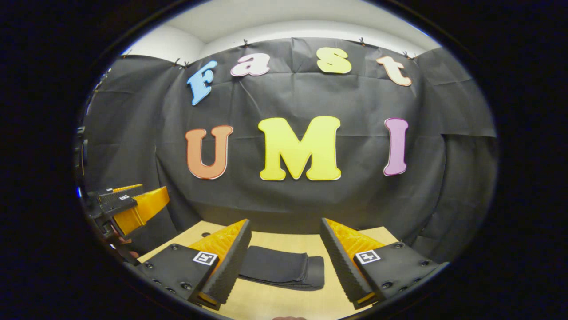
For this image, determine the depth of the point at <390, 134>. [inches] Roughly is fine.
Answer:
~20 in
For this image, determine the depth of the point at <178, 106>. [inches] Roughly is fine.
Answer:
~25 in
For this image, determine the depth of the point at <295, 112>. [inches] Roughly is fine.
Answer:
~23 in
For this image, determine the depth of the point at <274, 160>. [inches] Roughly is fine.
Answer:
~24 in
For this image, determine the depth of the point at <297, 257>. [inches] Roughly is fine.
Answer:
~18 in
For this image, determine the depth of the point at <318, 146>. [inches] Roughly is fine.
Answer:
~23 in
